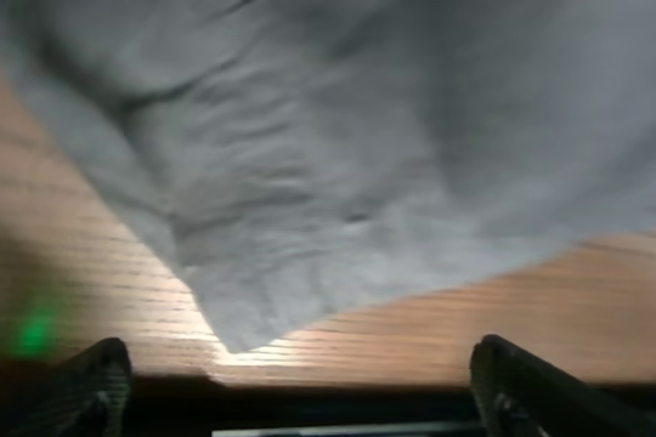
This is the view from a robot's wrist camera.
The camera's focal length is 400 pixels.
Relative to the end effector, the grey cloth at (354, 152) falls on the right.
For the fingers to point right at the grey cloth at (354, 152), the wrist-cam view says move up.
